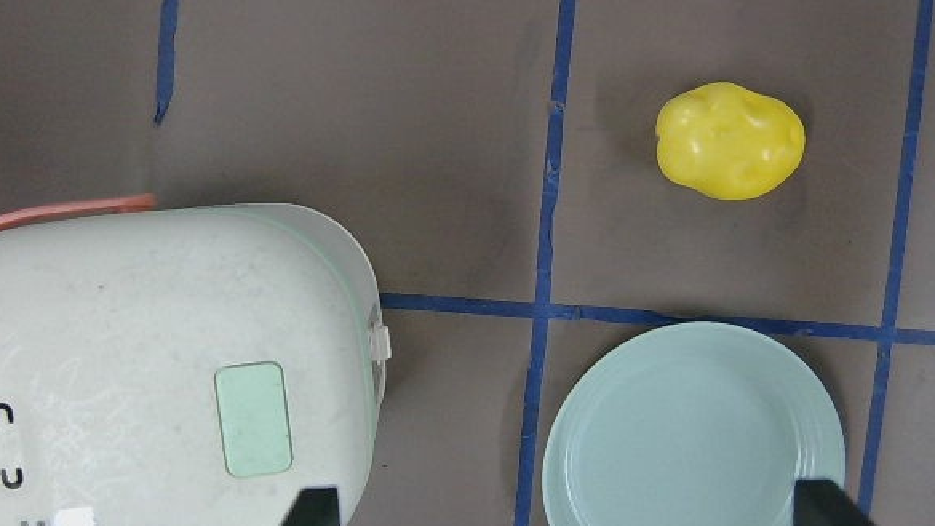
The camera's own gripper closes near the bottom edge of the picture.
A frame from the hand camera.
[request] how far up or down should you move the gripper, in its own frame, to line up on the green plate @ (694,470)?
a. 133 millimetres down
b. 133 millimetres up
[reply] a. 133 millimetres down
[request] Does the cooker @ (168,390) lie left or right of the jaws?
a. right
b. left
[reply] b. left
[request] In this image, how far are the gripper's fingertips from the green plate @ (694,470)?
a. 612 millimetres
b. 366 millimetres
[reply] b. 366 millimetres
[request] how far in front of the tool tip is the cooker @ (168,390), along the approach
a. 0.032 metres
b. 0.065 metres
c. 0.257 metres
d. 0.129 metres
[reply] d. 0.129 metres
